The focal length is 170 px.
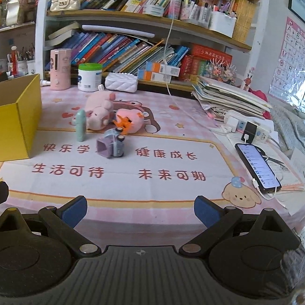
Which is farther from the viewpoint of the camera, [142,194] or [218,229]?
[142,194]

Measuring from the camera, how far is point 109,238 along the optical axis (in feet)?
0.691

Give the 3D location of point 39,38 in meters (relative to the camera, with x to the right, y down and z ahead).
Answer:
(-0.459, -0.486, 0.499)

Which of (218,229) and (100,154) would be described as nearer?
(218,229)

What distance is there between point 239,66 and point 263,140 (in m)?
0.468

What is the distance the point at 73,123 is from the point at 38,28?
52.5cm

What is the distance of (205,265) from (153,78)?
765mm

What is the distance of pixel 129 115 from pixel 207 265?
14.70 inches

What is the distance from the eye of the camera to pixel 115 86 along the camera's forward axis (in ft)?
2.067

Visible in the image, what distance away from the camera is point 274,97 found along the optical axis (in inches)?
43.38

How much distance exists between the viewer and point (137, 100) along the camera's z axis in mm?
613

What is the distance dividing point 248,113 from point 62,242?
2.242 feet

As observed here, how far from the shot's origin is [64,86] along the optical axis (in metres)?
0.591

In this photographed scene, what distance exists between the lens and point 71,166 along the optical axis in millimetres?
298

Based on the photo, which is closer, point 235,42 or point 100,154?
point 100,154

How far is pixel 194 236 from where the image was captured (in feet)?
0.782

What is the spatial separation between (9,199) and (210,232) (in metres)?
0.294

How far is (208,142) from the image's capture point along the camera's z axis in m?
0.466

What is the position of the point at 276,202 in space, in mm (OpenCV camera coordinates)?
(292, 113, 321)

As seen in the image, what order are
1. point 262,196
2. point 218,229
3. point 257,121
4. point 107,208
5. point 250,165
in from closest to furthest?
point 218,229, point 107,208, point 262,196, point 250,165, point 257,121

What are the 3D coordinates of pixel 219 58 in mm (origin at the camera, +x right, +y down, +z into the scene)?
(346, -472, 740)

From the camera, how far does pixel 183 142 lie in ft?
1.441

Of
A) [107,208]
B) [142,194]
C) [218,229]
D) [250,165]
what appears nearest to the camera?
[218,229]
